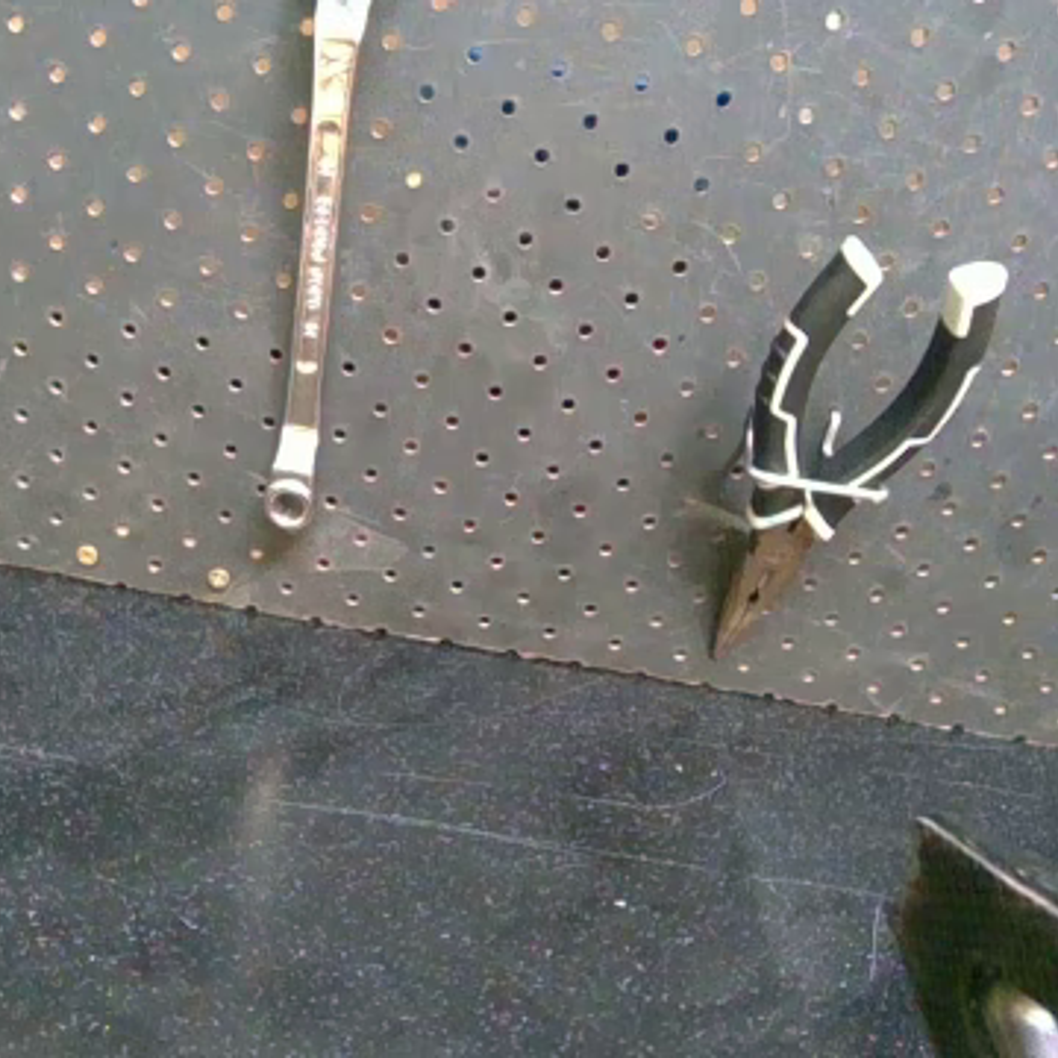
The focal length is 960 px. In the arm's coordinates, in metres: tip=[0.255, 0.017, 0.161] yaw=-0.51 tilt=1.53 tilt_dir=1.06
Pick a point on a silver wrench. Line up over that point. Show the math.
Silver wrench: at (333, 136)
Going straight down, the gripper lands: below the picture
Offset right in the picture ≈ -0.049 m
Offset up in the picture ≈ 0.241 m
Picture right, in the arm's axes = (cos(yaw), sin(yaw)) = (cos(-0.51), sin(-0.51)) = (0.873, -0.488)
Picture up, in the arm's axes = (-sin(yaw), cos(yaw)) = (0.488, 0.873)
Move = offset right × picture right + offset up × picture up = -0.049 × (0.873, -0.488) + 0.241 × (0.488, 0.873) = (0.075, 0.234) m
Target = tip + move = (0.255, 0.017) + (0.075, 0.234) = (0.330, 0.251) m
Distance to move = √(0.075² + 0.234²) = 0.246 m
Lined up before moving (within 0.02 m)? 0.246 ≥ 0.02, so no
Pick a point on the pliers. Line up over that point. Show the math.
Pliers: at (809, 483)
Going straight down, the gripper lands: below the picture
Offset right in the picture ≈ 0.119 m
Offset up in the picture ≈ 0.215 m
Picture right, in the arm's axes = (cos(yaw), sin(yaw)) = (cos(-0.51), sin(-0.51)) = (0.873, -0.488)
Picture up, in the arm's axes = (-sin(yaw), cos(yaw)) = (0.488, 0.873)
Move = offset right × picture right + offset up × picture up = 0.119 × (0.873, -0.488) + 0.215 × (0.488, 0.873) = (0.209, 0.130) m
Target = tip + move = (0.255, 0.017) + (0.209, 0.130) = (0.464, 0.147) m
Distance to move = √(0.209² + 0.130²) = 0.246 m
Lined up before moving (within 0.02 m)? 0.246 ≥ 0.02, so no
